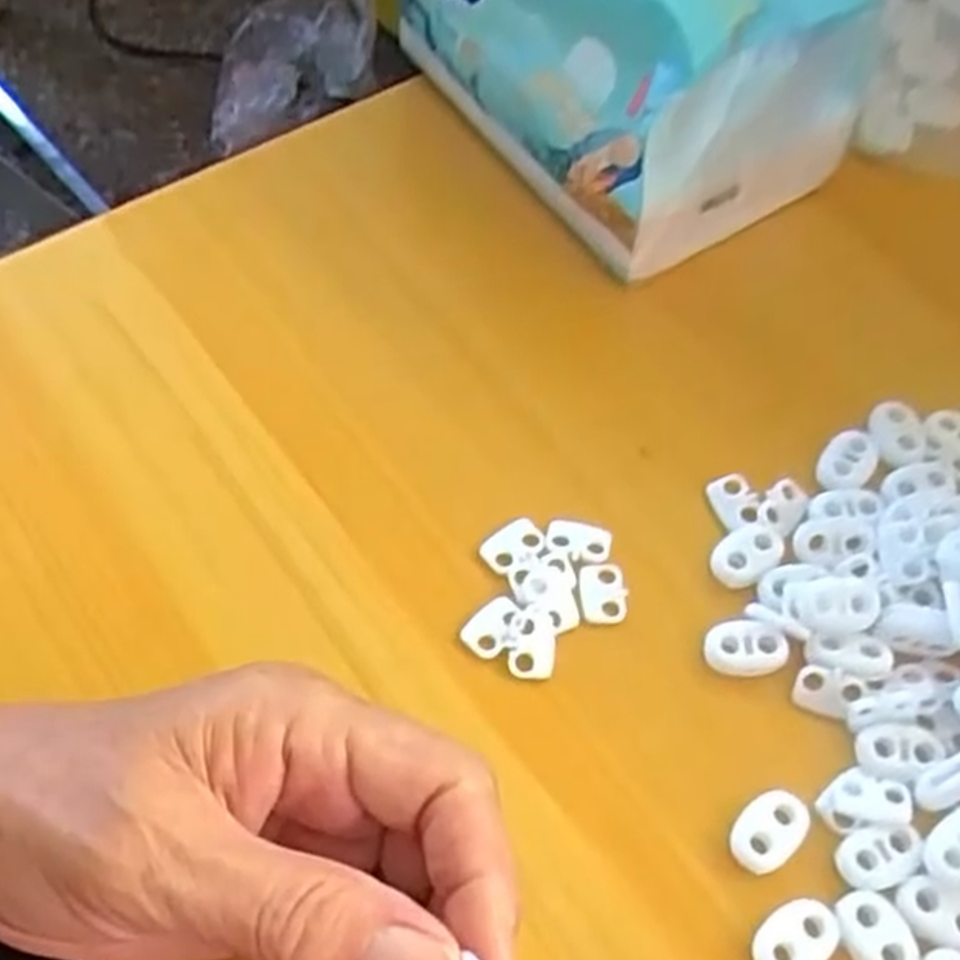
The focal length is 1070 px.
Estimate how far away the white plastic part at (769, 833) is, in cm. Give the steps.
Opposite edges: (800, 799), (738, 866)
Real span ≈ 2.3 cm
Span in pixels = √((800 - 738)² + (866 - 799)²) = 91 px
Distance from the camera = focal length · real span / span in pixels = 1070 · 2.3 / 91 = 27.0 cm
